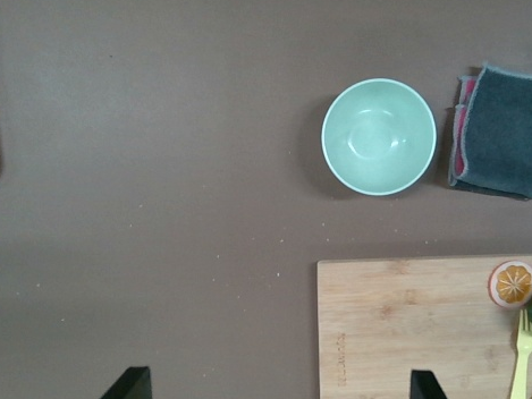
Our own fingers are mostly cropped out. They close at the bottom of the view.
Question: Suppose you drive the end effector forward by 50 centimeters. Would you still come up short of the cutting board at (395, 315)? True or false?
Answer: false

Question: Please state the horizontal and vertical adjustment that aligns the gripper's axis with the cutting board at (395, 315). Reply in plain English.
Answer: In the end effector's frame, pointing the fingers straight at the cutting board at (395, 315) calls for a shift of 111 millimeters to the right and 95 millimeters down.

